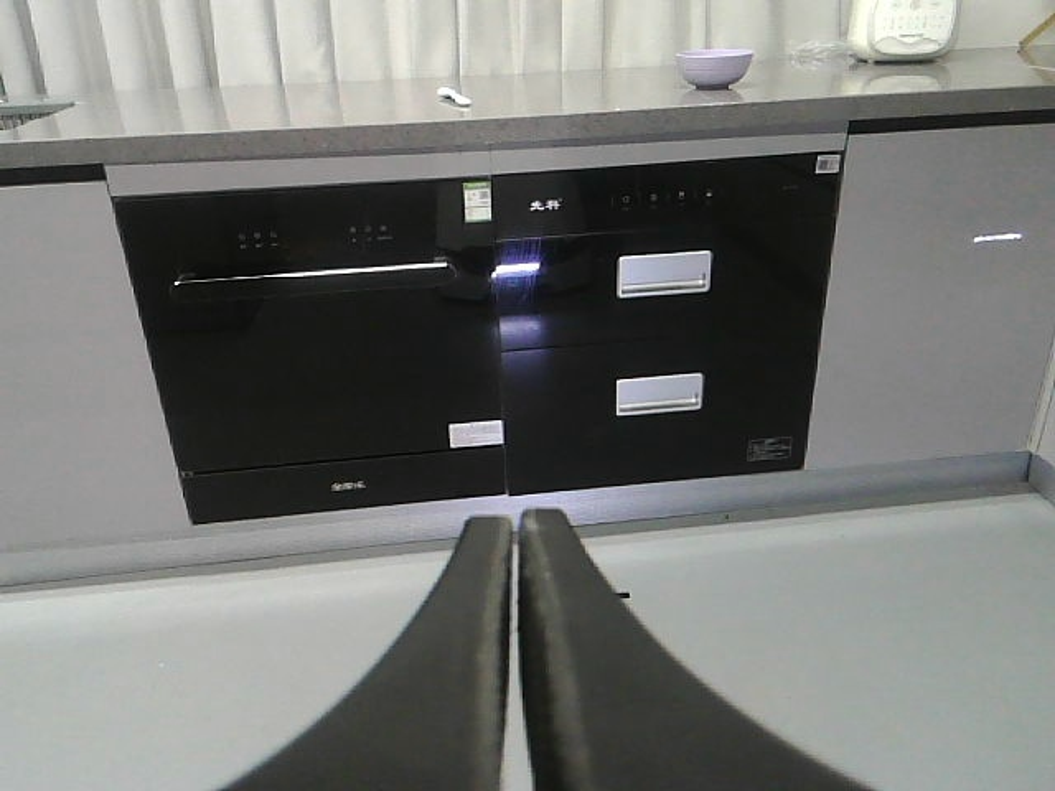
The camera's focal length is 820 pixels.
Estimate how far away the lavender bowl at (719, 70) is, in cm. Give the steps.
True size ~ 12.3 cm
Opposite edges: (679, 70), (747, 70)
Size in pixels = 747 - 679 = 68 px
Distance = focal length * true size / size in pixels = 820 * 12.3 / 68 = 148.3 cm
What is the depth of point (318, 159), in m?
1.251
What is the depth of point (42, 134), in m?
1.258
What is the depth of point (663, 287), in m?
1.406
